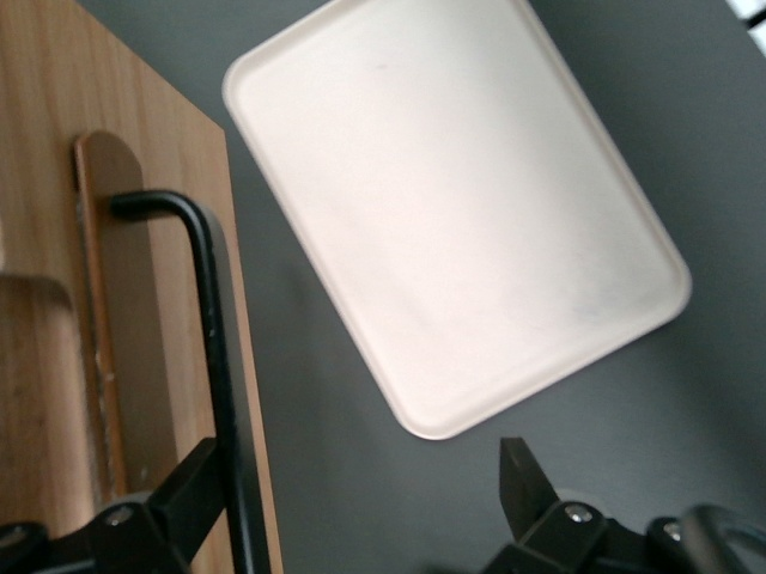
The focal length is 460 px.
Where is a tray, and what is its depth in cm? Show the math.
Pixel: (485, 242)
Edges: (313, 263), (591, 111)
Span in the image = √((591 - 313)² + (263 - 111)²) = 317 px
Real span ≈ 27.9 cm
Distance from the camera = focal length · real span / span in the image = 460 · 27.9 / 317 = 40.5 cm
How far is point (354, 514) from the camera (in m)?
0.415
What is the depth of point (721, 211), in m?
0.389
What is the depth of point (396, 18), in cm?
41.3
